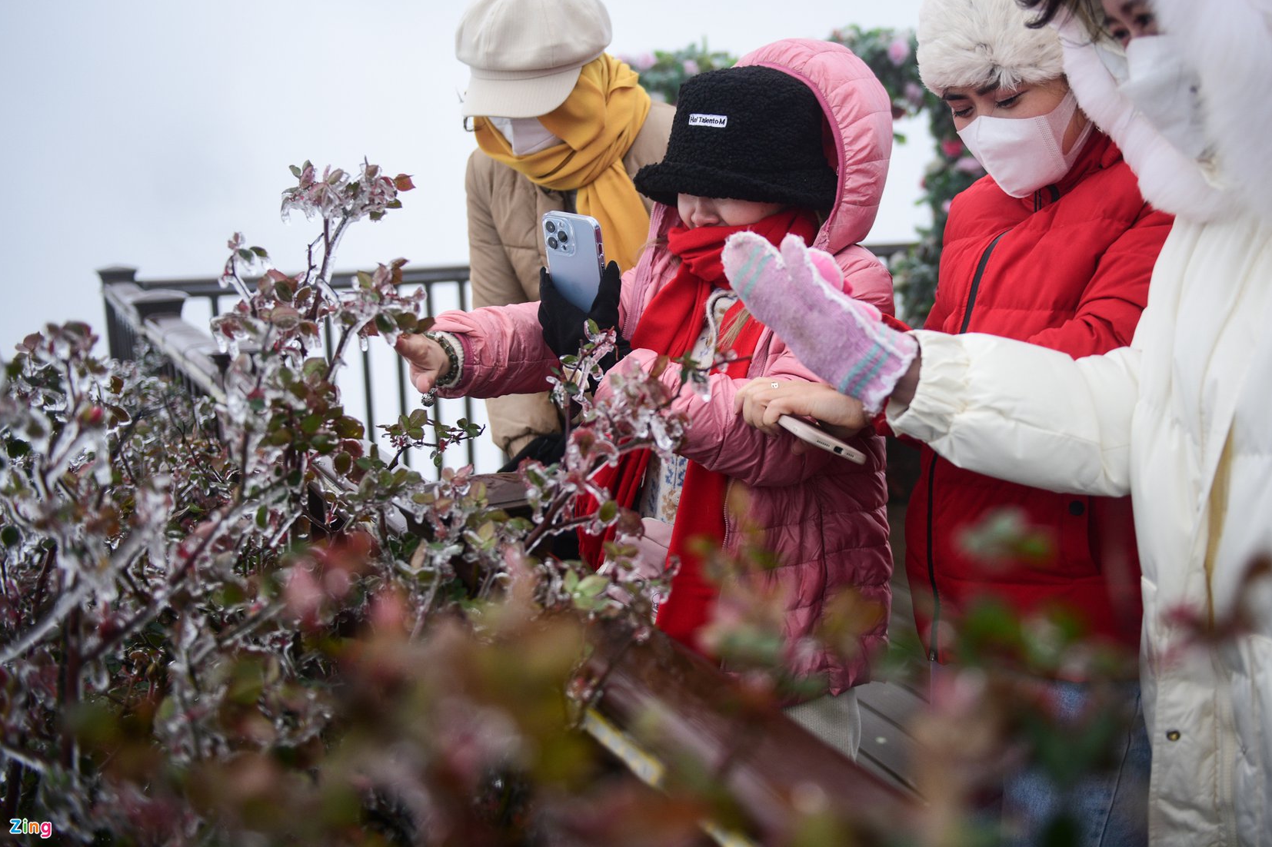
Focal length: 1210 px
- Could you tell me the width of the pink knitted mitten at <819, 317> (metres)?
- Looks like 0.097 m.
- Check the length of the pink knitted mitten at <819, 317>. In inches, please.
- Around 9.4 in, longest side.
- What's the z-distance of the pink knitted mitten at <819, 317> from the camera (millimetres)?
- It's about 1296 mm away.
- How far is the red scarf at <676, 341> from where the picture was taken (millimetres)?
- Roughly 1732 mm.
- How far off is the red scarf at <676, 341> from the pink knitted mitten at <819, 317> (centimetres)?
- About 47.1 cm, straight-line.
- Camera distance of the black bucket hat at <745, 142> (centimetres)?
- Estimated at 162.7 cm.
